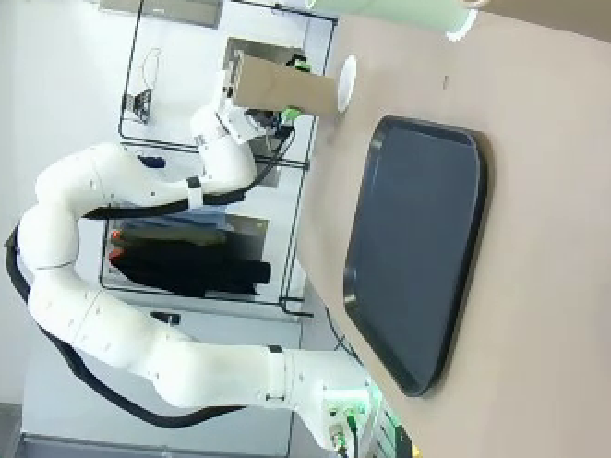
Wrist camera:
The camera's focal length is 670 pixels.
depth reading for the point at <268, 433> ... 4.8 m
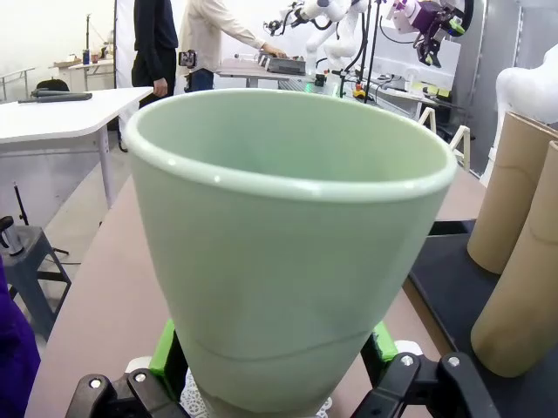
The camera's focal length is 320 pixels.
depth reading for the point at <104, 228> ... 0.3 m
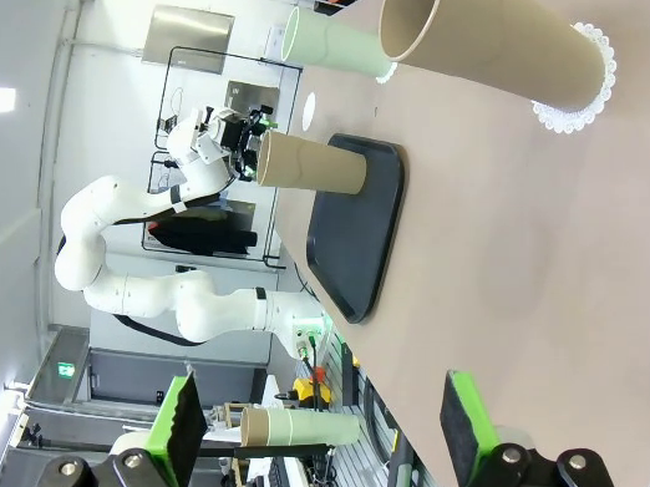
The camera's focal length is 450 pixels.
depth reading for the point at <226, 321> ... 1.1 m
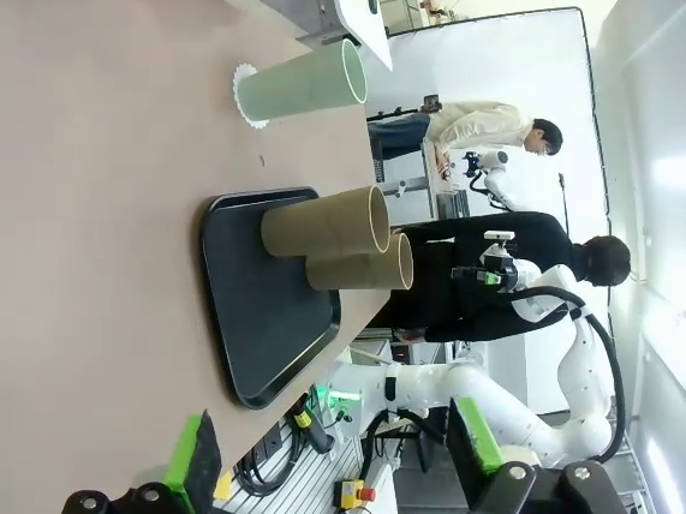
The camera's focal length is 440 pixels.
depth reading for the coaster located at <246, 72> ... 0.6 m
